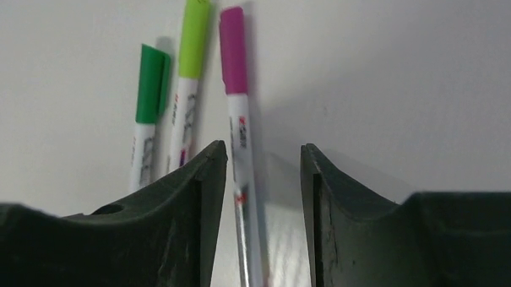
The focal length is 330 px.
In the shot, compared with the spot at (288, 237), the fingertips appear higher.
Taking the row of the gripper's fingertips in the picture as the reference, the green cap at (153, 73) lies above it.
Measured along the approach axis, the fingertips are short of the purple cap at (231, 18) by 5.3 cm.
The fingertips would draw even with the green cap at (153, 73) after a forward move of 4.2 cm.
